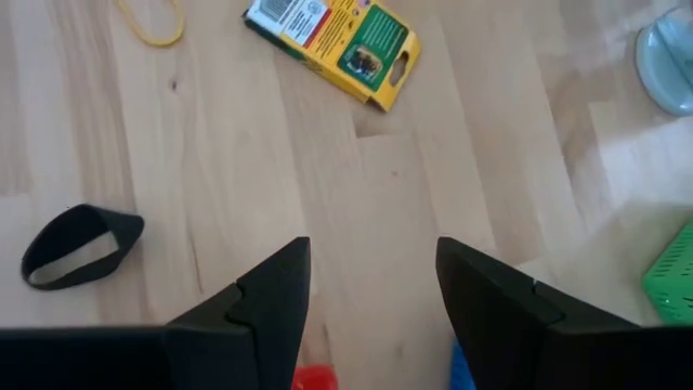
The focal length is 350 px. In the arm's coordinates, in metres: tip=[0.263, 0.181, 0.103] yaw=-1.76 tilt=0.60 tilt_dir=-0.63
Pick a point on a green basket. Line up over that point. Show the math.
Green basket: at (667, 280)
Going straight down, the gripper lands at: (308, 255)
Offset right in the picture ≈ 0.295 m
Offset up in the picture ≈ -0.021 m
Picture right, in the arm's axes = (cos(yaw), sin(yaw)) = (cos(-1.76), sin(-1.76)) = (-0.188, -0.982)
Picture up, in the arm's axes = (-sin(yaw), cos(yaw)) = (0.982, -0.188)
Move = offset right * picture right + offset up * picture up = 0.295 * (-0.188, -0.982) + (-0.021) * (0.982, -0.188) = (-0.076, -0.286) m
Goal = tip + move = (0.263, 0.181) + (-0.076, -0.286) = (0.187, -0.105) m
Length of the move = sqrt((-0.076)^2 + (-0.286)^2) = 0.296 m
Lined up before the move (within 0.02 m)? 0.296 >= 0.02, so no
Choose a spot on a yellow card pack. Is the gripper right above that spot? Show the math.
Yellow card pack: at (342, 36)
Going straight down, the gripper lands at: (308, 255)
Offset right in the picture ≈ 0.019 m
Offset up in the picture ≈ 0.149 m
Picture right, in the arm's axes = (cos(yaw), sin(yaw)) = (cos(-1.76), sin(-1.76)) = (-0.188, -0.982)
Picture up, in the arm's axes = (-sin(yaw), cos(yaw)) = (0.982, -0.188)
Move = offset right * picture right + offset up * picture up = 0.019 * (-0.188, -0.982) + 0.149 * (0.982, -0.188) = (0.143, -0.047) m
Goal = tip + move = (0.263, 0.181) + (0.143, -0.047) = (0.406, 0.134) m
Length of the move = sqrt(0.143^2 + (-0.047)^2) = 0.151 m
Lined up (within 0.02 m)? 0.151 >= 0.02, so no
